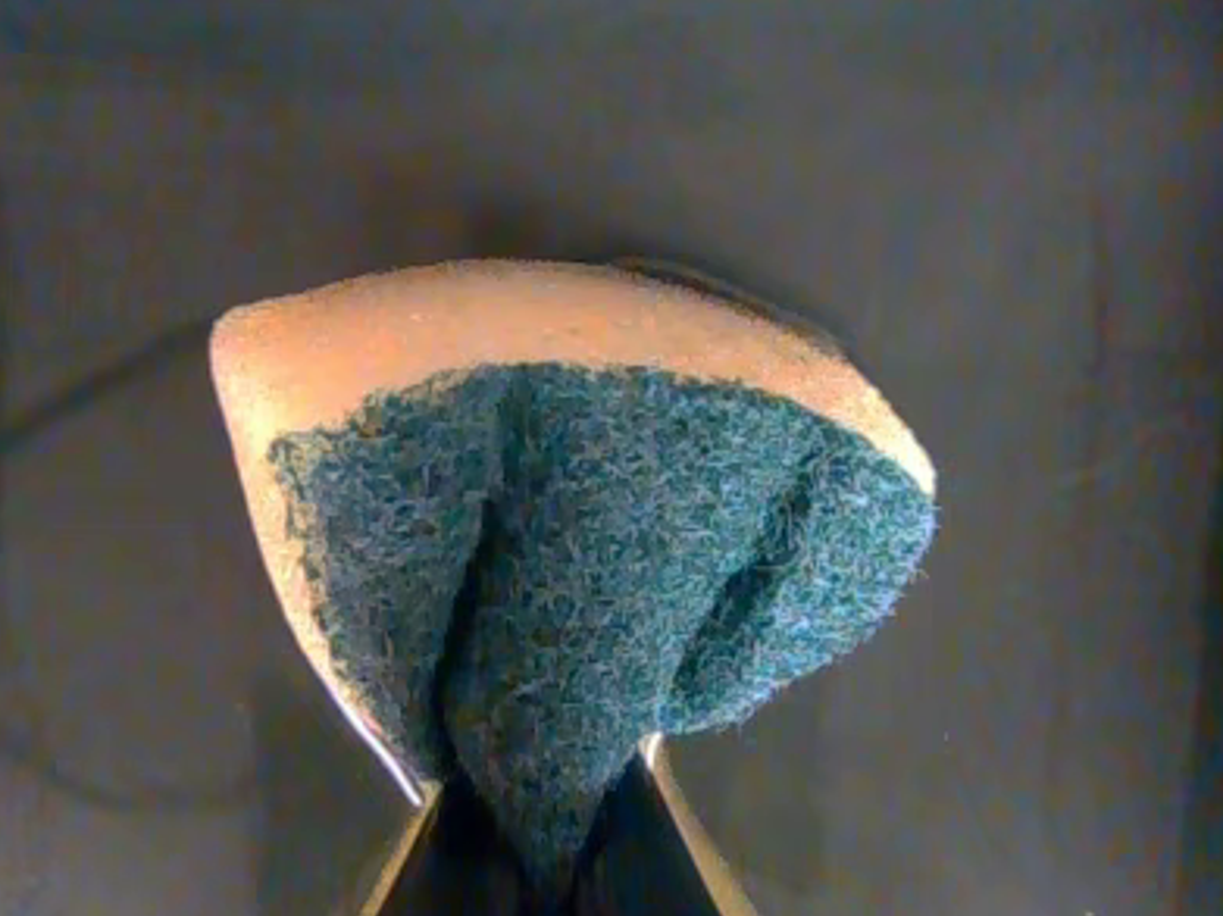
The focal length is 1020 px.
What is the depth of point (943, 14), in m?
0.10
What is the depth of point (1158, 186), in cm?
9.9
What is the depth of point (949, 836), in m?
0.11
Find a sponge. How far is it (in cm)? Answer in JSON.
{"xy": [589, 526], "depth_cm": 7.8}
